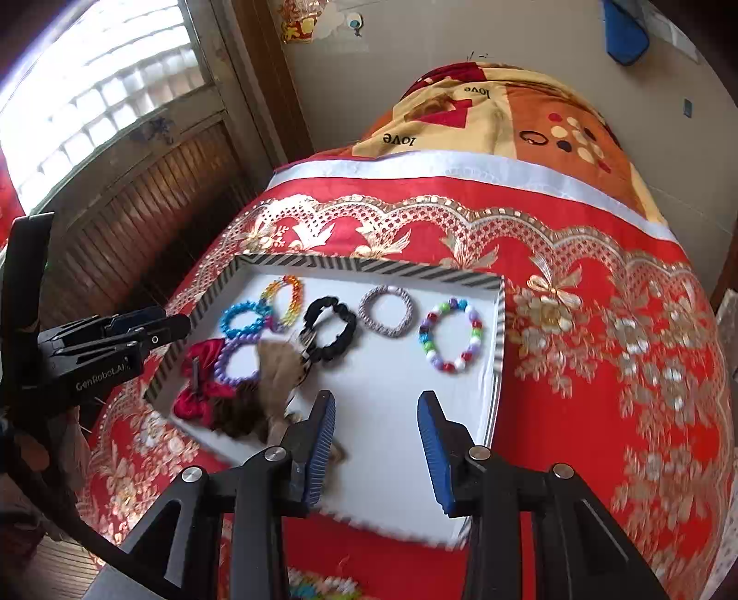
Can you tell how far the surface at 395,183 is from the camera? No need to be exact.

37cm

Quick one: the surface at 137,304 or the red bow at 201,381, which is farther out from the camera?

the surface at 137,304

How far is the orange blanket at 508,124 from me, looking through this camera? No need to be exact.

35cm

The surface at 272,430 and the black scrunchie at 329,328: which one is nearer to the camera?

the surface at 272,430

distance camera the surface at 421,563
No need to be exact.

15cm

